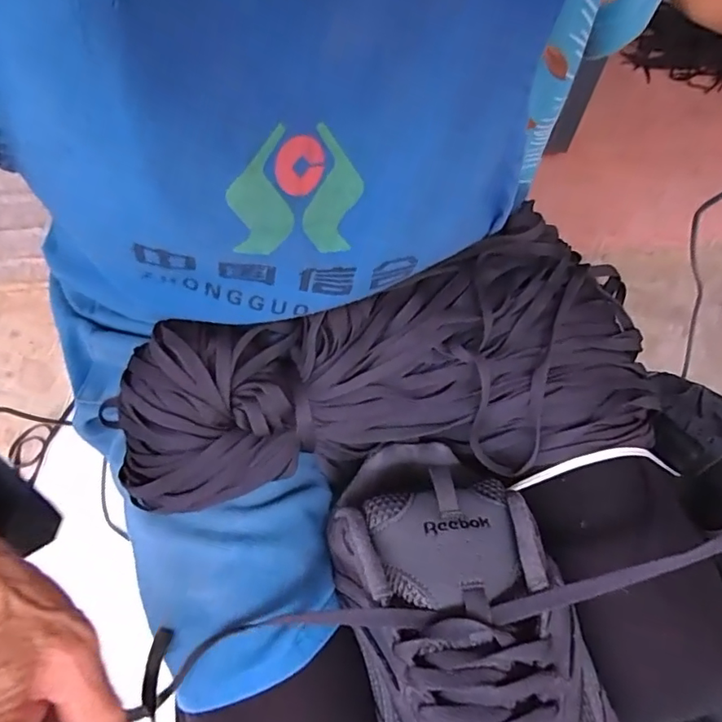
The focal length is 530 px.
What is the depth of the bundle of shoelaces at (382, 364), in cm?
31.8
